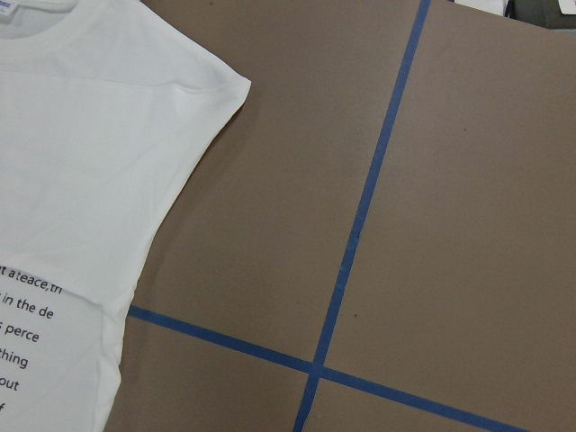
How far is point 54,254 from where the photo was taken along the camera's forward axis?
38.8 cm

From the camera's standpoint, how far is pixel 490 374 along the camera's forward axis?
0.376m

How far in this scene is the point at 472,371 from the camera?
0.377 metres

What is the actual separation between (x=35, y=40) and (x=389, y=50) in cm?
36.6

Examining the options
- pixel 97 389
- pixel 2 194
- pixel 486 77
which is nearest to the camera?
pixel 97 389

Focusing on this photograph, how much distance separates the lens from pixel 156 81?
16.60 inches

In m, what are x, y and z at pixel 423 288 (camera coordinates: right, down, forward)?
(0.126, 0.069, 0.389)

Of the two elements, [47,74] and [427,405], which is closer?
[427,405]

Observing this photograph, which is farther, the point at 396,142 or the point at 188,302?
the point at 396,142

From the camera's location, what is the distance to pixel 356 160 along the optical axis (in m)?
0.410

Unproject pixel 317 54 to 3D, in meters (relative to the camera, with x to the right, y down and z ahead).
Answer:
(0.029, -0.166, 0.430)

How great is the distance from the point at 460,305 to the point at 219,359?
22.7 cm

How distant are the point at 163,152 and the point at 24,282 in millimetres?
174

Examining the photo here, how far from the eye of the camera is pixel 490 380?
0.375 m

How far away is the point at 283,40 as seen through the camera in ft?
1.419

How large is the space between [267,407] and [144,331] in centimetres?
13.0

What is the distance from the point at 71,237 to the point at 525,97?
469 millimetres

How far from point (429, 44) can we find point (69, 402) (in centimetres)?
48.7

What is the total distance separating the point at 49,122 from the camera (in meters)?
0.413

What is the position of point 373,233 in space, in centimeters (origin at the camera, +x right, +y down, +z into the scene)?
(8.0, 1.8, 39.8)

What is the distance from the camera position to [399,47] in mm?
432

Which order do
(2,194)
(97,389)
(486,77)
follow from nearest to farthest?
(97,389) < (2,194) < (486,77)

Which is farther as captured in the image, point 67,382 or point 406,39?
point 406,39
